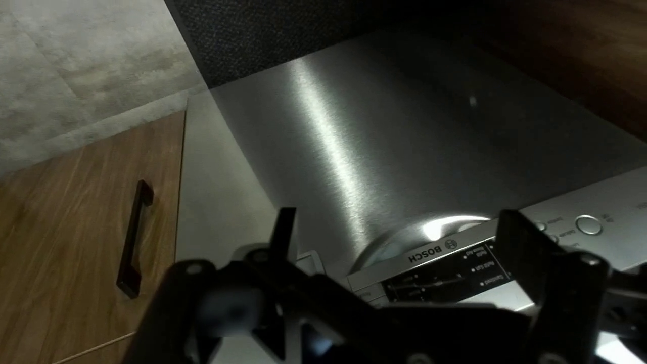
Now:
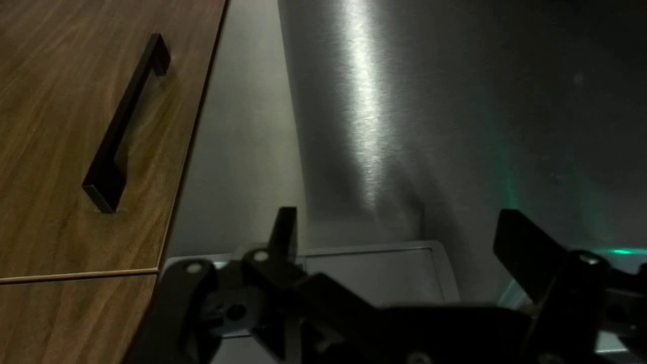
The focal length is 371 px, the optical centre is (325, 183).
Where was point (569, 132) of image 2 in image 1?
[395, 162]
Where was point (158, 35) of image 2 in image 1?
[142, 180]
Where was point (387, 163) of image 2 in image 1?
hidden
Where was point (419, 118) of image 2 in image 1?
[307, 182]
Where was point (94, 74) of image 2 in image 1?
[107, 218]
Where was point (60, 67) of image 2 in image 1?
[84, 220]
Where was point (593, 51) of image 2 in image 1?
[414, 103]
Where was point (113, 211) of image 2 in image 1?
[137, 296]
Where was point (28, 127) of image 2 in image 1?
[74, 264]
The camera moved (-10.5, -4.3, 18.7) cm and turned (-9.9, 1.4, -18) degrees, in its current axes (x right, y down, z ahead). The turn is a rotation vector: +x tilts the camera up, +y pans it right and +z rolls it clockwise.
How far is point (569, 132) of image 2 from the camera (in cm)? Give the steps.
In image 1: (395, 162)
Lens distortion: small
With the camera's turn undone = (395, 162) rotated by (9.9, -1.4, 18) degrees = (400, 120)
Parallax in x = 400 - 569 = -169 px
Pixels from centre = 400 - 325 = 75 px
Depth = (focal length * move right - pixels from centre * move ahead) / parallax = (371 * (-10.5) - 75 * 18.7) / (-169) = (-3895.5 - 1402.5) / (-169) = -5298 / (-169) = 31.3 cm
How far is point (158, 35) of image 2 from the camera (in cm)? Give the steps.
In image 1: (142, 180)
Lens distortion: small
With the camera's turn undone = (142, 180) rotated by (9.9, -1.4, 18) degrees = (146, 55)
Parallax in y = 55 - 35 = 20 px
Pixels from centre = 55 - 183 = -128 px
Depth = (focal length * move down - pixels from centre * move ahead) / parallax = (371 * (-4.3) - (-128) * 18.7) / 20 = (-1595.3 - (-2393.6)) / 20 = 798.3 / 20 = 39.9 cm
